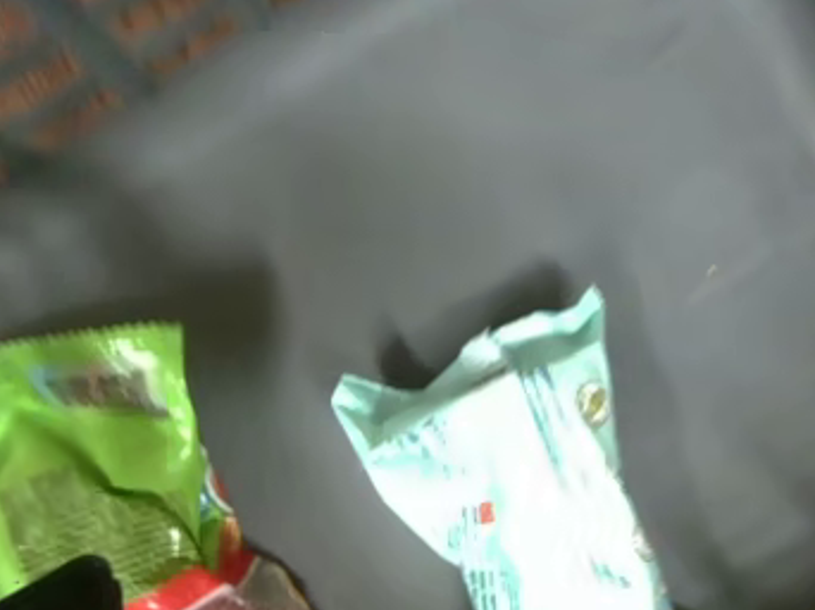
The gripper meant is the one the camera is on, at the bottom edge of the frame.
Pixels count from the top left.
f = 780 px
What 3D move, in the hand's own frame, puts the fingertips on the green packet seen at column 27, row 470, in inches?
4.7 inches left, then 2.0 inches down, then 3.7 inches forward.
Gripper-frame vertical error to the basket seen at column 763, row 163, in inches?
0.5 inches up.
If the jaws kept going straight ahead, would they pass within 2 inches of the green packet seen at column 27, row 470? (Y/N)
N.
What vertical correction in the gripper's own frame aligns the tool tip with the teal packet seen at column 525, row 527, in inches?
2.4 inches down.
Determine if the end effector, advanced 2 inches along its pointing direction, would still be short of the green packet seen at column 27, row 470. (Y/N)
Y.
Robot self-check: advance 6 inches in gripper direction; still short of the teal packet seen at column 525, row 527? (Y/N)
N.
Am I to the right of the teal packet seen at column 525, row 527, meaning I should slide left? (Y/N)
N.
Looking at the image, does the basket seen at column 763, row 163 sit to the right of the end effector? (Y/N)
Y.
